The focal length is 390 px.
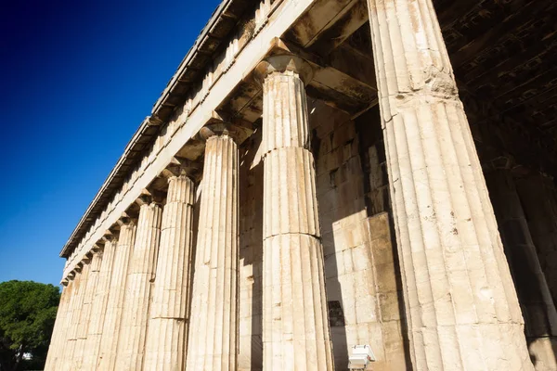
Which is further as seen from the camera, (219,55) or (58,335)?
(58,335)

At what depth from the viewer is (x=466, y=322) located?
13.9ft

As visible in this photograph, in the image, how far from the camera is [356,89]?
11.9 m

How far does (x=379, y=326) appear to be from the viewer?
10.2 m

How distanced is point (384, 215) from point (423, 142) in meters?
5.84

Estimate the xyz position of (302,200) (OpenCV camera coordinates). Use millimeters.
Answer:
(518, 335, 8461)

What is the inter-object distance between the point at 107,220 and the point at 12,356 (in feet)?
151

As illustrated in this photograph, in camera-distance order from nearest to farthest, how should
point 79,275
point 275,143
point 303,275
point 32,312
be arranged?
point 303,275, point 275,143, point 79,275, point 32,312

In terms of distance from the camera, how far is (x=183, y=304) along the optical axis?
1301 centimetres

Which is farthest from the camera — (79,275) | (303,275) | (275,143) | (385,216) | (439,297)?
(79,275)

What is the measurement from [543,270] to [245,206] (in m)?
11.0

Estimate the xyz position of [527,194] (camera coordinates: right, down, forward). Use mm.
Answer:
(8675, 307, 13461)

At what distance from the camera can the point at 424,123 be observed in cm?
542

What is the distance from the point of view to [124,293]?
18781 mm

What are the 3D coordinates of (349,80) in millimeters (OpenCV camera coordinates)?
(2110, -3131, 11492)

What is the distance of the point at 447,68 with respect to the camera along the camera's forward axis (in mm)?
5898

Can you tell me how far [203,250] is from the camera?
10.7 metres

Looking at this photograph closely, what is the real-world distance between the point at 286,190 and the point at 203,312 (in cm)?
405

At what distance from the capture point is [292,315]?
23.8 feet

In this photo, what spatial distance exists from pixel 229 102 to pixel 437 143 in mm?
7788

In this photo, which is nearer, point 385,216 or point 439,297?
point 439,297

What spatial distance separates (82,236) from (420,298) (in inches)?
1274

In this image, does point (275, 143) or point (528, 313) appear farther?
point (528, 313)
